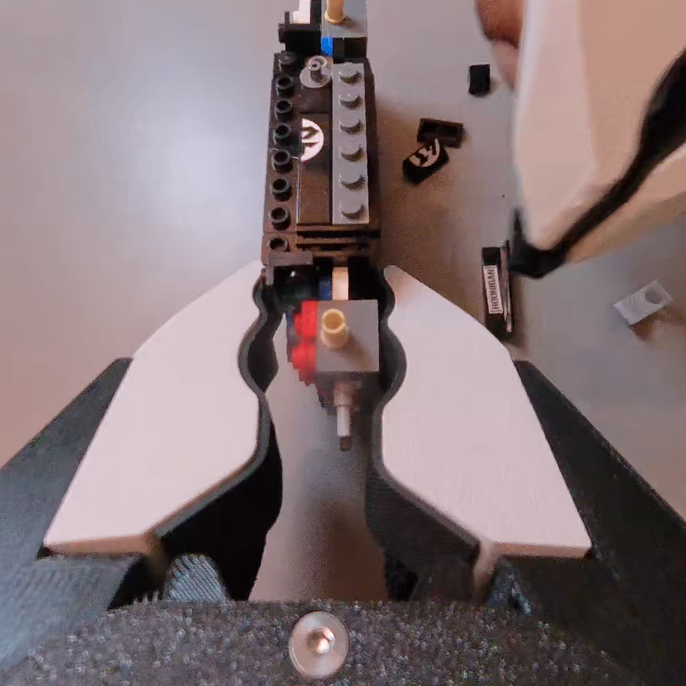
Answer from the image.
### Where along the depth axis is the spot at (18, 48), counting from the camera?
220 mm

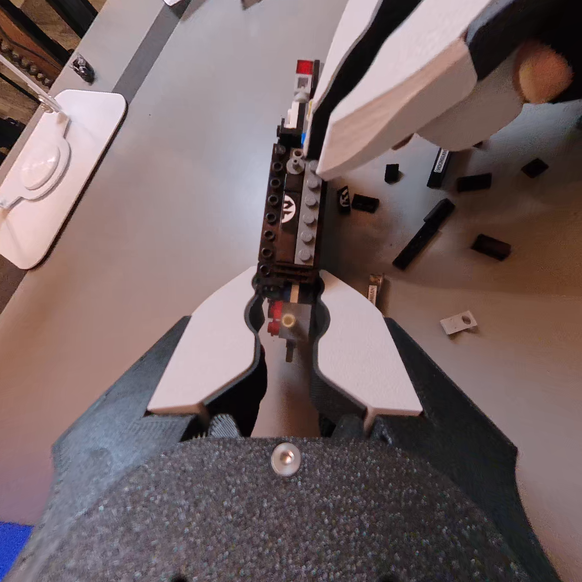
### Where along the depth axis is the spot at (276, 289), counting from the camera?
106 mm

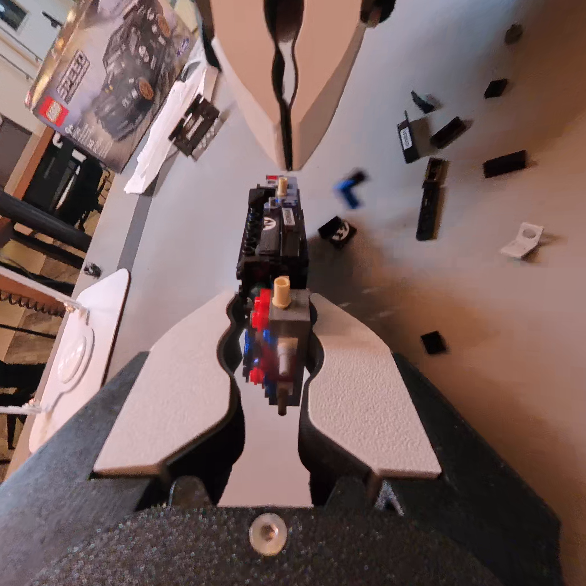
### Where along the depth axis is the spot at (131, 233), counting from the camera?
432 mm

